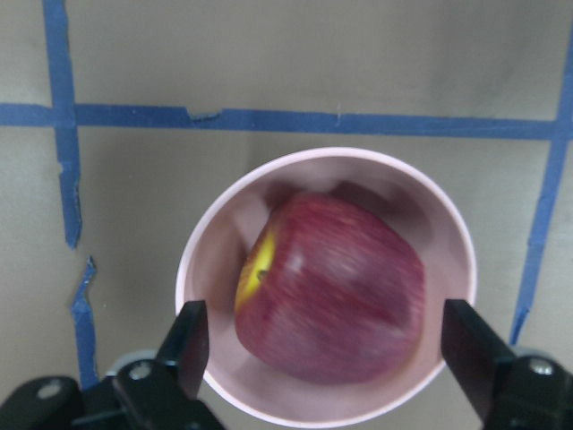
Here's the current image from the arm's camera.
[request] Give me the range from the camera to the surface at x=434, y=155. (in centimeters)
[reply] 21.2
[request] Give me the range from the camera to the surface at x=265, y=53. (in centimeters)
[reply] 19.1
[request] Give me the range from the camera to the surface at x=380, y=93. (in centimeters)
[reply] 20.1
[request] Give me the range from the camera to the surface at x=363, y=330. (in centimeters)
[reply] 16.8
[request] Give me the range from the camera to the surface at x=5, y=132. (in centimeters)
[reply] 18.8
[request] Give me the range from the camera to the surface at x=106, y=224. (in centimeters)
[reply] 20.4
